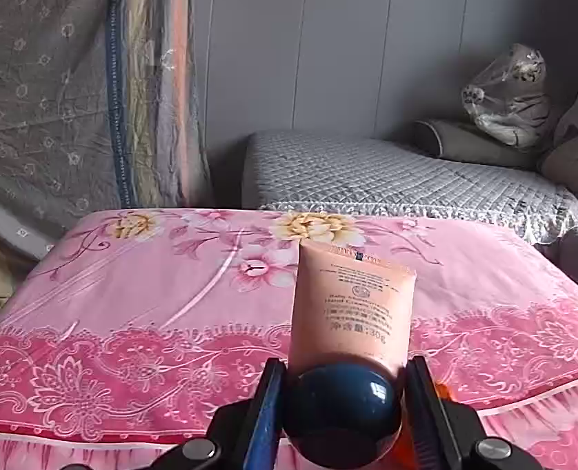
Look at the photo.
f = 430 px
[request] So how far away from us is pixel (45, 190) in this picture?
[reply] Around 132 centimeters.
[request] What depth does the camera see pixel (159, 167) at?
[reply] Around 138 centimeters.
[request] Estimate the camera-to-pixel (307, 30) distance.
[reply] Around 175 centimeters.
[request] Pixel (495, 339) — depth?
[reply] Around 37 centimeters.
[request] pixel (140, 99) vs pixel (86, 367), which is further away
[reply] Pixel (140, 99).
